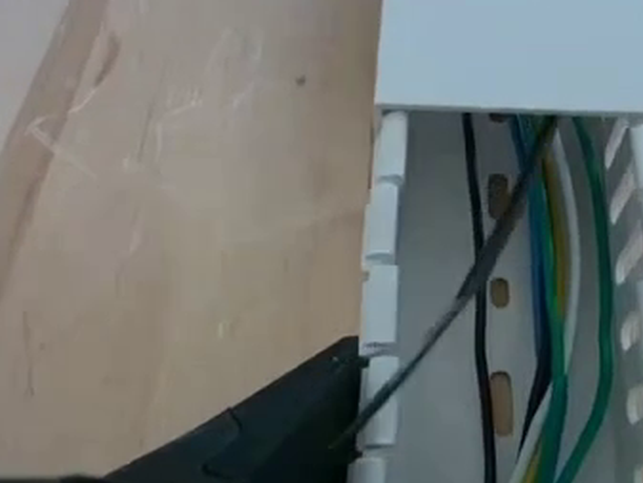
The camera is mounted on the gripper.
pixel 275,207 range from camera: 6 in.
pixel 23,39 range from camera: 8 in.
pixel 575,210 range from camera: 5 in.
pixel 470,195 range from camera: 6 in.
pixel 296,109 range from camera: 7 in.
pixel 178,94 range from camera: 7 in.
